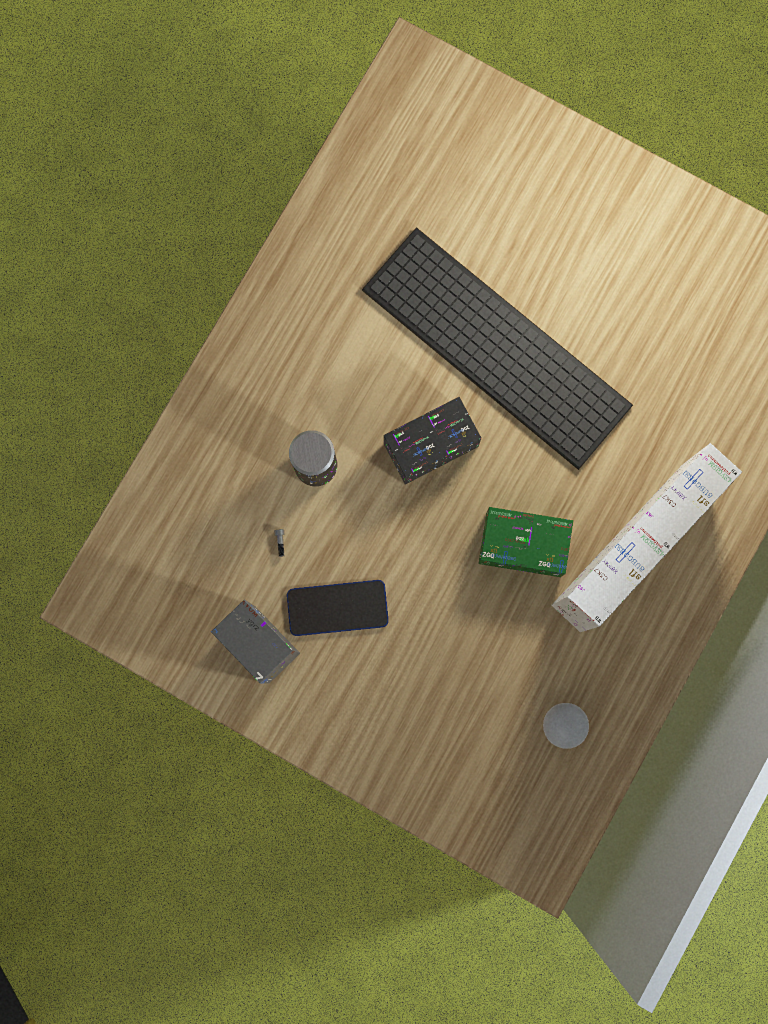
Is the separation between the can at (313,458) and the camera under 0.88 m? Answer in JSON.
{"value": false}
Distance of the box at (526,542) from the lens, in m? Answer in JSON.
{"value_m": 2.08}
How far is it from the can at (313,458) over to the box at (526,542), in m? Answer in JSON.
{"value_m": 0.34}
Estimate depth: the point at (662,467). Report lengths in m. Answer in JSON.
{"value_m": 2.16}
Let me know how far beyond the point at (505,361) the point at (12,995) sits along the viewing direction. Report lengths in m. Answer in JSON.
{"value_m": 0.71}
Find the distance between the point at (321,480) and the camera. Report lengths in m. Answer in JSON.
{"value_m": 2.10}
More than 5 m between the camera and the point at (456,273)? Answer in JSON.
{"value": false}
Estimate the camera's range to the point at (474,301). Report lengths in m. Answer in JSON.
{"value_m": 2.17}
